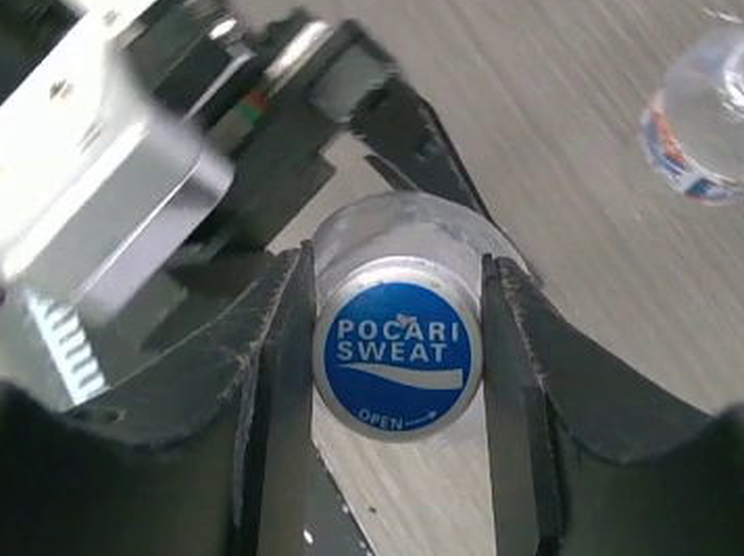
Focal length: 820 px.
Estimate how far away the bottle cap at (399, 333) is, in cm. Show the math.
Actual size ≈ 3.0 cm
Endpoints: (399, 257), (399, 440)
Size in pixels = 440 − 257 = 183 px
Depth = focal length × actual size / size in pixels = 820 × 3.0 / 183 = 13.4 cm
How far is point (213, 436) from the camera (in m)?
0.068
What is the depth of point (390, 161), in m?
0.223
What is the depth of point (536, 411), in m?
0.080
